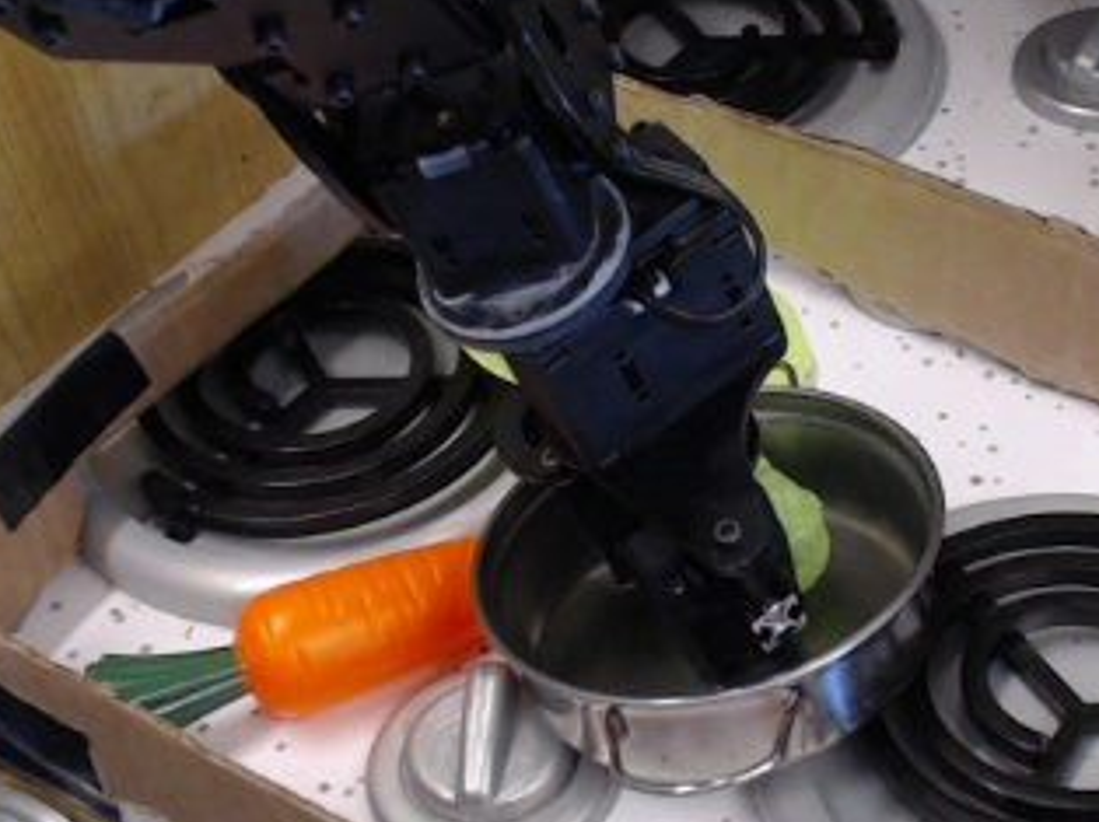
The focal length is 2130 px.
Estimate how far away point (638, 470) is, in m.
0.39
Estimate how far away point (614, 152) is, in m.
0.36
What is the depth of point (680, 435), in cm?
39.5
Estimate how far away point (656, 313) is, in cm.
37.6
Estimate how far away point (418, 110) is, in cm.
34.6
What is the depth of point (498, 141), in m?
0.34
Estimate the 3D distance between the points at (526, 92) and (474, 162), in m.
0.01
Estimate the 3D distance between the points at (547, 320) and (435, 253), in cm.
2.2
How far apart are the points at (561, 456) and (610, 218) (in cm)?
5.3
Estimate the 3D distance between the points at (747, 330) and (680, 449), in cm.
2.5
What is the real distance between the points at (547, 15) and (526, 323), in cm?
5.2
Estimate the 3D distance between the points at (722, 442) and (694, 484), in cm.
1.0
